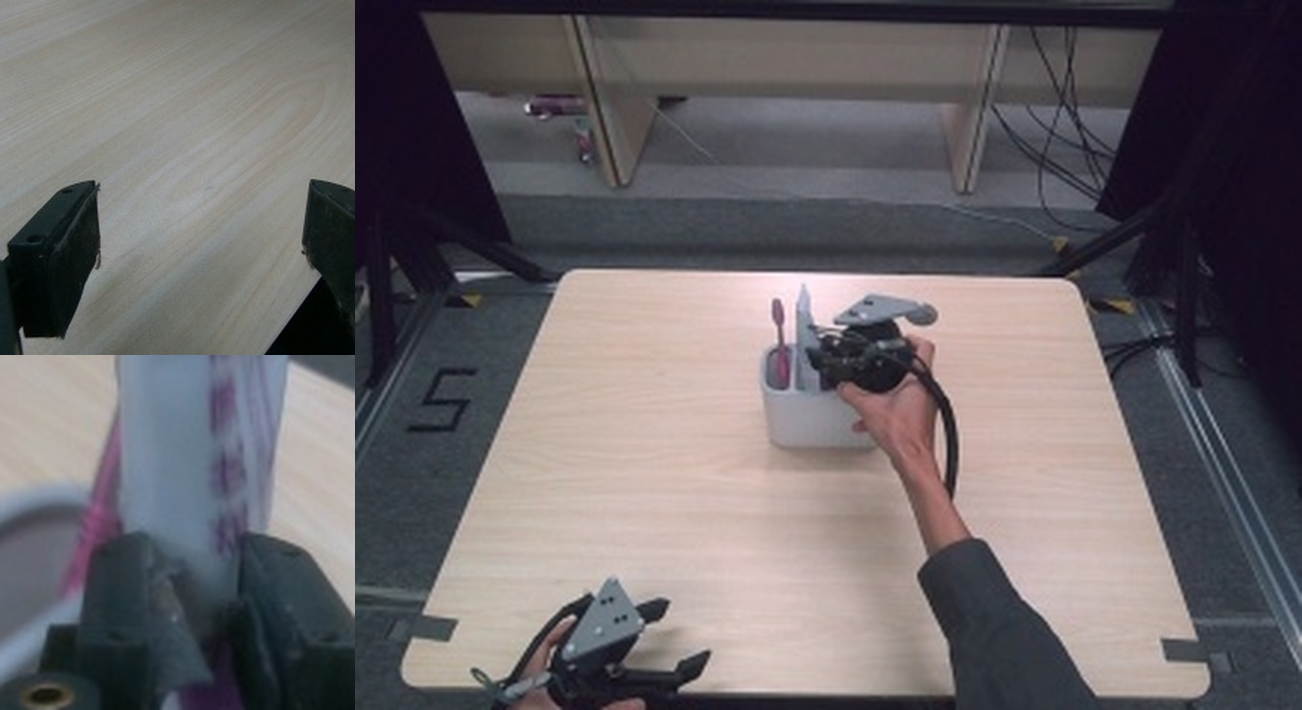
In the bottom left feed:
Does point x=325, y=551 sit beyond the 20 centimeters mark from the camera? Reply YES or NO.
YES.
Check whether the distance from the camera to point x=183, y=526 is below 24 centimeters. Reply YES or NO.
YES.
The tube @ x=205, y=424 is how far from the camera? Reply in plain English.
Roughly 9.1 centimeters.
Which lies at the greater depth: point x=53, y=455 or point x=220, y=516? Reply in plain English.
Point x=53, y=455.
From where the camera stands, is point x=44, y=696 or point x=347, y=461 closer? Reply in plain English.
Point x=44, y=696 is in front.
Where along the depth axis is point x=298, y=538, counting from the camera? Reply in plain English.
The depth is 31.3 centimeters.
